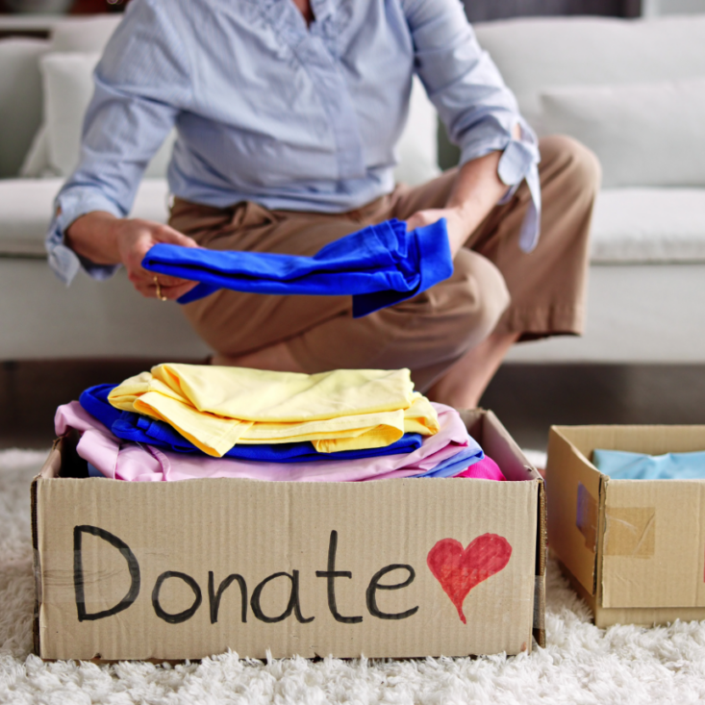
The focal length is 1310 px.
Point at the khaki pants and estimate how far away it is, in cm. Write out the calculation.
Pixel: (426, 314)
Endpoints: (185, 309), (586, 252)
Size in pixels = √((586 - 185)² + (309 - 252)²) = 405 px
True size ≈ 47.0 cm
Distance from the camera = focal length × true size / size in pixels = 1310 × 47.0 / 405 = 152.0 cm
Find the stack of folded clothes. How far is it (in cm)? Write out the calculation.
Pixel: (268, 427)
Endpoints: (55, 419), (477, 443)
Size in pixels = √((477 - 55)² + (443 - 419)²) = 423 px
True size ≈ 35.6 cm
Distance from the camera = focal length × true size / size in pixels = 1310 × 35.6 / 423 = 110.3 cm
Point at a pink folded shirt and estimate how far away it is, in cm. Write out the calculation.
Pixel: (203, 465)
Endpoints: (55, 431), (463, 448)
Size in pixels = √((463 - 55)² + (448 - 431)²) = 408 px
True size ≈ 34.2 cm
Distance from the camera = focal length × true size / size in pixels = 1310 × 34.2 / 408 = 109.8 cm
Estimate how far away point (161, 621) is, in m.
1.056
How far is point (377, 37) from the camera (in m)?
1.486
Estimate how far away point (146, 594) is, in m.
1.049
